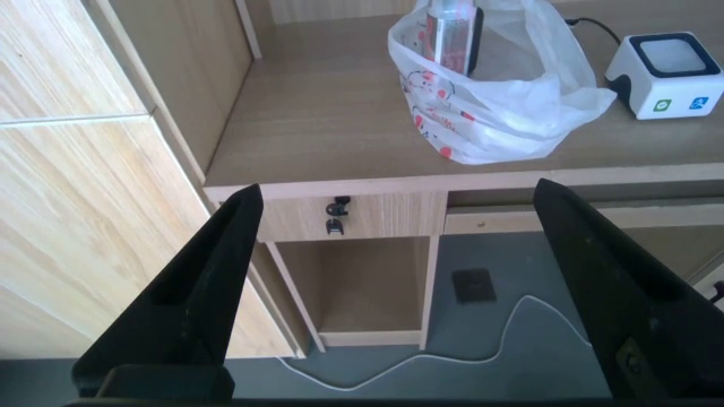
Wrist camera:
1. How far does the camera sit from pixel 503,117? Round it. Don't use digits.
thirty-eight centimetres
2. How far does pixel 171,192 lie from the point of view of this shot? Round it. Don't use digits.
forty-six centimetres
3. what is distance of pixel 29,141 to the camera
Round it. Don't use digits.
forty centimetres
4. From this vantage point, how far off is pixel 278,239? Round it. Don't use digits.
fifty-five centimetres
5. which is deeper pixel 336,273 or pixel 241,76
pixel 336,273
